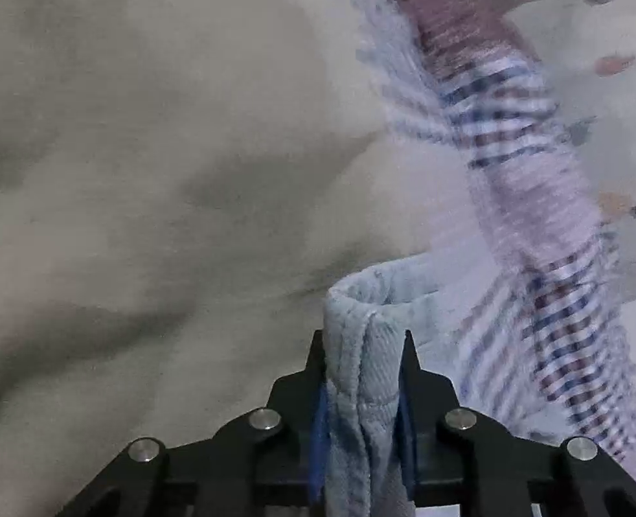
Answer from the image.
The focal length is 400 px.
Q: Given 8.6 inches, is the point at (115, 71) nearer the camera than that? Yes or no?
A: yes
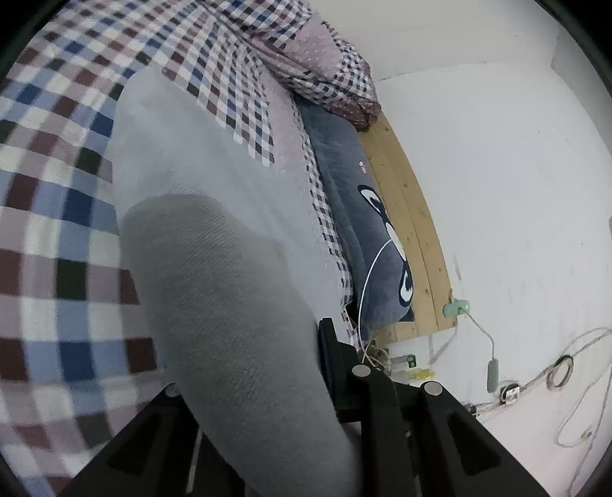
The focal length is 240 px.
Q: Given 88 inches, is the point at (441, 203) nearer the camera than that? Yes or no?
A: yes
